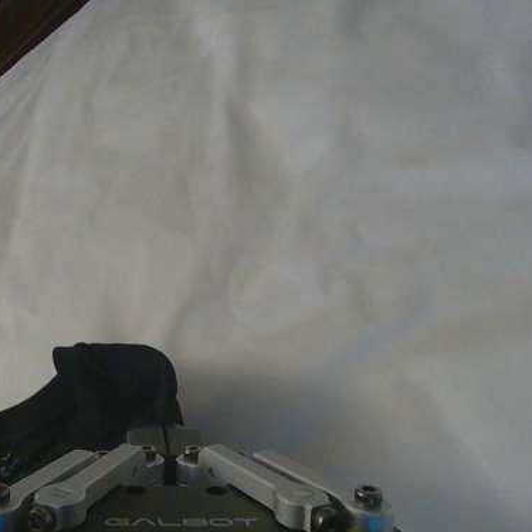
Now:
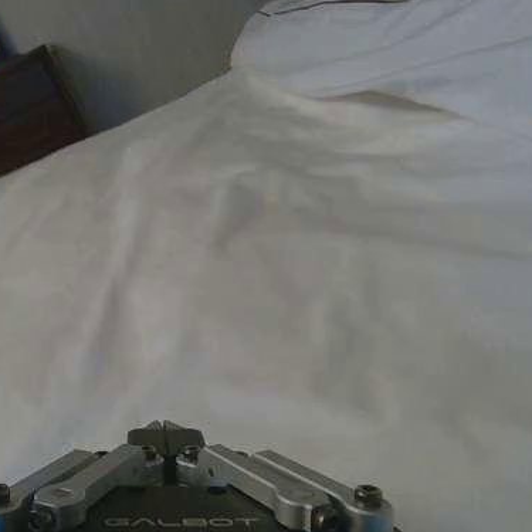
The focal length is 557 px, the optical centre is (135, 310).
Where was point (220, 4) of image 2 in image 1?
out of view
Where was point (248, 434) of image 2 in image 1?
[450, 208]
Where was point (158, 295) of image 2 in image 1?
[287, 102]
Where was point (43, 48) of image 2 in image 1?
out of view
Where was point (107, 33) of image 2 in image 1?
out of view
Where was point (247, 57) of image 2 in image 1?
out of view
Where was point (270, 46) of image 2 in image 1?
out of view
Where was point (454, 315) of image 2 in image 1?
out of view
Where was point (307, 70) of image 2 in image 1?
out of view
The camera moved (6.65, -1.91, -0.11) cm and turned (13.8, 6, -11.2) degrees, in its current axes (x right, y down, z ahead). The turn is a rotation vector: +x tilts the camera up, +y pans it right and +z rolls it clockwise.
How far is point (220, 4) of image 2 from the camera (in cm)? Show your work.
Same point in image 1: out of view, so can't triangulate
Depth ≈ 292.0 cm
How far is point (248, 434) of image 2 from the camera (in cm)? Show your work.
Same point in image 1: (450, 208)
Lens distortion: small
Corrected for the turn = (450, 208) rotated by (-13.8, -6, 11.2) degrees = (377, 398)
Parallax in x = 377 − 248 = 129 px
Pixels from centre = 377 − 135 = 242 px
Depth = (focal length × move right − pixels from centre × move ahead) / parallax = (557 × 6.65 − 242 × (-0.11)) / 129 = (3704.05 − (-26.62)) / 129 = 3730.67 / 129 = 28.9 cm
